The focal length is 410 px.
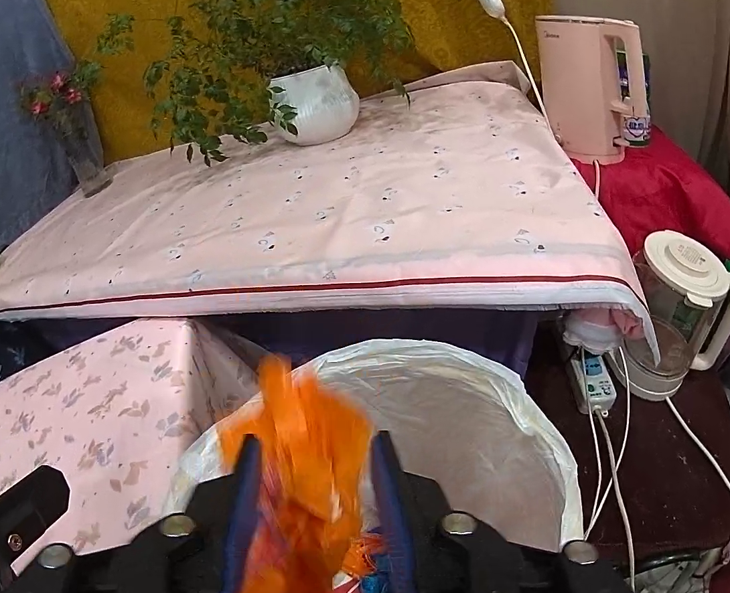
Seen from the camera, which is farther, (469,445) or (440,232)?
(440,232)

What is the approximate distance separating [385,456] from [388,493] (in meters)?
0.01

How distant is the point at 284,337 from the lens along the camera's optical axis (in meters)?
0.62

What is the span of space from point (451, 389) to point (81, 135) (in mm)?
1212

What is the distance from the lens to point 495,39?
2.278 ft

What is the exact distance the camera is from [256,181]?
0.61 meters

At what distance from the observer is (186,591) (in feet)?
0.18

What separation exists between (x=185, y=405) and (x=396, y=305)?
0.20m

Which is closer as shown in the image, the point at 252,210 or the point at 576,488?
the point at 576,488

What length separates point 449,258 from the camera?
33.3 cm

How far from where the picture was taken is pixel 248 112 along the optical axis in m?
0.66

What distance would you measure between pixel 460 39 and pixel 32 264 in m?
1.00

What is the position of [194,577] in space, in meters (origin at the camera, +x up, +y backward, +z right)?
(-0.051, -0.058, -0.030)

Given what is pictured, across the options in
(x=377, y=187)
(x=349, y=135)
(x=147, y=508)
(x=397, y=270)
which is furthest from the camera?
(x=349, y=135)

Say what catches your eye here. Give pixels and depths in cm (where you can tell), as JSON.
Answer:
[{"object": "orange snack bag", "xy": [300, 497]}, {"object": "clear kettle", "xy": [680, 310]}, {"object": "white bag", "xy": [506, 423], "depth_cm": 23.9}, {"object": "pink kettle", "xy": [590, 90], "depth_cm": 51.6}]

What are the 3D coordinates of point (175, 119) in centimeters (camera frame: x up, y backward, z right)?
(30.4, -59.4, -30.2)

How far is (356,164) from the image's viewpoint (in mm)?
563

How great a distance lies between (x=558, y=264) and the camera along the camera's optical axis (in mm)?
304
